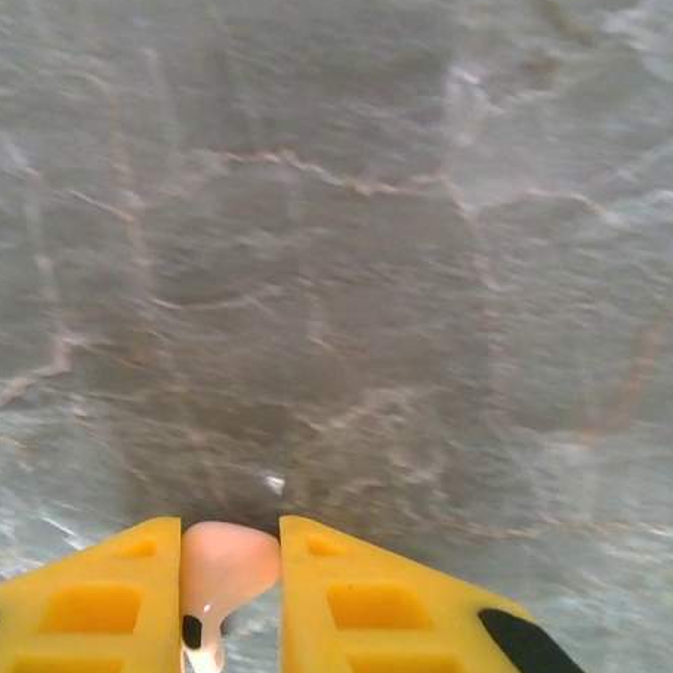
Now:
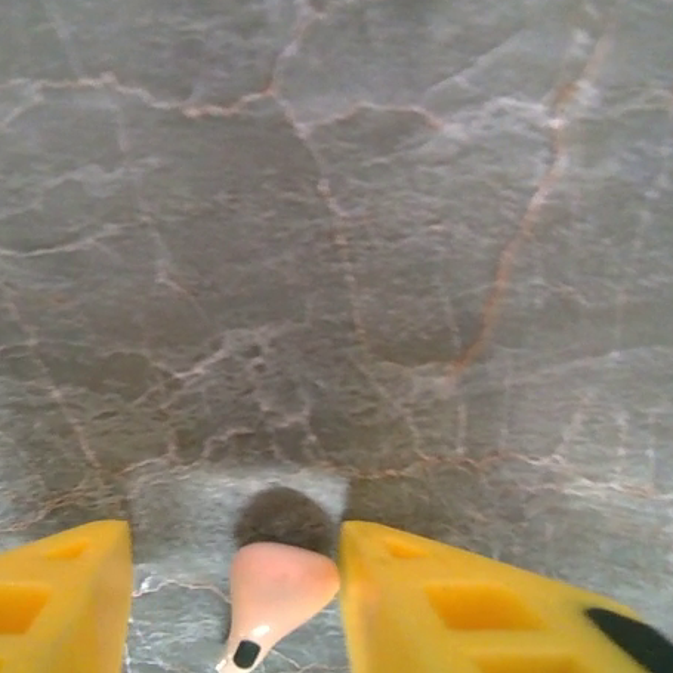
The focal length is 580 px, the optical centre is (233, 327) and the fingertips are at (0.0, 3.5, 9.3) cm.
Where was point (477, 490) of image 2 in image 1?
[599, 556]
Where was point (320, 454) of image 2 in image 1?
[446, 510]
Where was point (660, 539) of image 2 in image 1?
out of view
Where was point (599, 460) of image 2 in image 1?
out of view
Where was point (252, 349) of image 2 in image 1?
[391, 408]
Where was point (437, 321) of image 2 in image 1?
[576, 392]
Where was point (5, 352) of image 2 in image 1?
[152, 396]
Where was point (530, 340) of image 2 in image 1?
[667, 416]
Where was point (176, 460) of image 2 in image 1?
[304, 507]
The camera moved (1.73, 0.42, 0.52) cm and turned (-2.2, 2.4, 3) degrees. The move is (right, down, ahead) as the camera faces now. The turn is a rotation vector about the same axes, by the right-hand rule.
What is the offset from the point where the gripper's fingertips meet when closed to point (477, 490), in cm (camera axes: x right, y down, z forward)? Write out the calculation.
Same point in image 1: (599, 556)
Lens distortion: small
Corrected for the turn = (599, 556) rotated by (2.2, -2.4, -3) degrees = (572, 507)
Shift in x = 572 - 477 = 95 px
Pixels from centre = 572 - 233 = 339 px
Depth = (focal length * move right - pixels from centre * move ahead) / shift = (580 * 1.73 - 339 * 0.52) / 95 = (1003.4 - 176.28) / 95 = 827.12 / 95 = 8.7 cm
Right of the camera = (x - centre x) * depth / focal length = (477 - 233) * 8.7 / 580 = 3.7 cm
Down from the camera = (y - centre y) * depth / focal length = (490 - 327) * 8.7 / 580 = 2.4 cm
From the fingertips = (right, down, depth) - fingertips = (3.7, 2.4, 8.7) - (0.0, 3.5, 9.3) = (3.7, -1.1, -0.6) cm
Between the fingers? maybe
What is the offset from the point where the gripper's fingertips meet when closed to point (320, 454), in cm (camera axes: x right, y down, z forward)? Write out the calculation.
Same point in image 1: (446, 510)
Lens distortion: small
Corrected for the turn = (446, 510) rotated by (2.2, -2.4, -3) degrees = (425, 473)
Shift in x = 425 - 320 = 105 px
Pixels from centre = 425 - 233 = 192 px
Depth = (focal length * move right - pixels from centre * move ahead) / shift = (580 * 1.73 - 192 * 0.52) / 105 = (1003.4 - 99.84) / 105 = 903.56 / 105 = 8.6 cm
Right of the camera = (x - centre x) * depth / focal length = (320 - 233) * 8.6 / 580 = 1.3 cm
Down from the camera = (y - centre y) * depth / focal length = (454 - 327) * 8.6 / 580 = 1.9 cm
From the fingertips = (right, down, depth) - fingertips = (1.3, 1.9, 8.6) - (0.0, 3.5, 9.3) = (1.3, -1.6, -0.7) cm
Between the fingers? no
